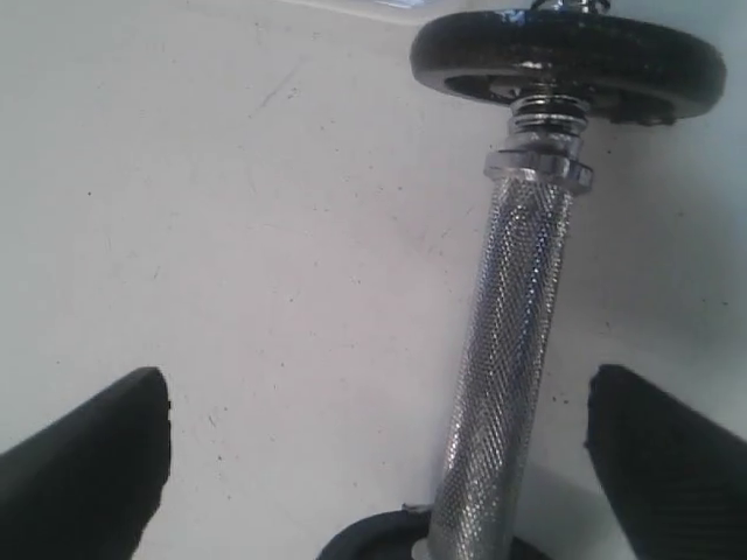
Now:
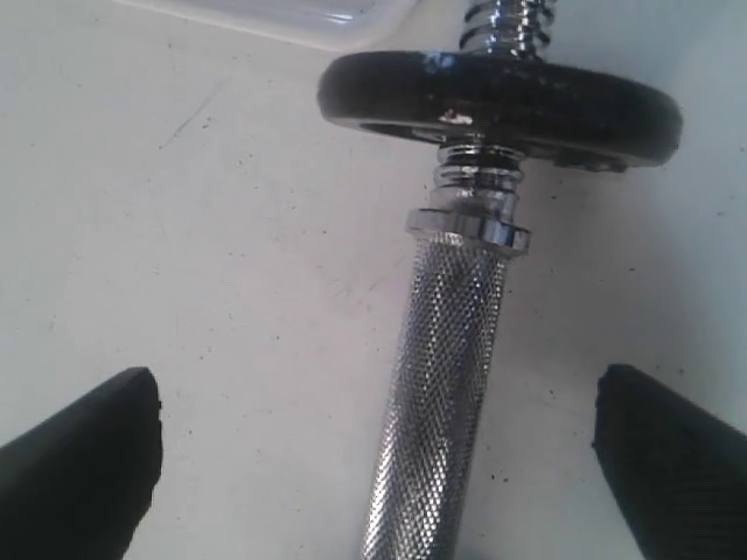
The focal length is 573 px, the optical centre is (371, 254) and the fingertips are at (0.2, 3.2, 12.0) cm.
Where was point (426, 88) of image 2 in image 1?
[515, 37]
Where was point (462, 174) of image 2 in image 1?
[535, 120]
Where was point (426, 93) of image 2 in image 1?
[515, 44]
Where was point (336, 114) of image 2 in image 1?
[429, 67]
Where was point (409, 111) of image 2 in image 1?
[499, 58]
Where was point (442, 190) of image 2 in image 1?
[517, 135]
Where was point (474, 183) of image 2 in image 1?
[545, 128]
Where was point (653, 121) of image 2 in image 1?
[702, 67]
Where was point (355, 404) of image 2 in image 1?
[430, 338]
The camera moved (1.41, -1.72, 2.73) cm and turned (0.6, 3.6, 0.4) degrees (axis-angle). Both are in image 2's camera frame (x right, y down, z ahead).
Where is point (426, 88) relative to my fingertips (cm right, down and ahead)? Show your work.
Same point in image 1: (515, 37)
Lens distortion: small
With the camera's turn undone = (515, 37) rotated by (-0.6, -3.6, -0.4) degrees = (475, 46)
Parallax in x = 475 − 426 = 49 px
Pixels from centre = 475 − 371 = 104 px
Depth = (focal length × move right − pixels from centre × move ahead) / parallax = (573 × 1.41 − 104 × 2.73) / 49 = (807.93 − 283.92) / 49 = 524.01 / 49 = 10.7 cm
Right of the camera = (x − centre x) × depth / focal length = (426 − 371) × 10.7 / 573 = 1.0 cm
Down from the camera = (y − centre y) × depth / focal length = (88 − 254) × 10.7 / 573 = -3.1 cm
Offset = (right, down, depth) − fingertips = (1.0, -3.1, 10.7) − (0.2, 3.2, 12.0) = (0.8, -6.3, -1.3) cm
Between the fingers? no
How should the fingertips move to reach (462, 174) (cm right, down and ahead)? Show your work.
Same point in image 1: (535, 120)
Lens distortion: small
With the camera's turn undone = (535, 120) rotated by (-0.6, -3.6, -0.4) degrees = (495, 127)
Parallax in y = 127 − 174 = -47 px
Pixels from centre = 127 − 254 = -127 px
Depth = (focal length × move down − pixels from centre × move ahead) / parallax = (573 × (-1.72) − (-127) × 2.73) / (-47) = (-985.56 − (-346.71)) / (-47) = -638.85 / (-47) = 13.6 cm
Right of the camera = (x − centre x) × depth / focal length = (462 − 371) × 13.6 / 573 = 2.2 cm
Down from the camera = (y − centre y) × depth / focal length = (174 − 254) × 13.6 / 573 = -1.9 cm
Offset = (right, down, depth) − fingertips = (2.2, -1.9, 13.6) − (0.2, 3.2, 12.0) = (2.0, -5.1, 1.6) cm
Between the fingers? no
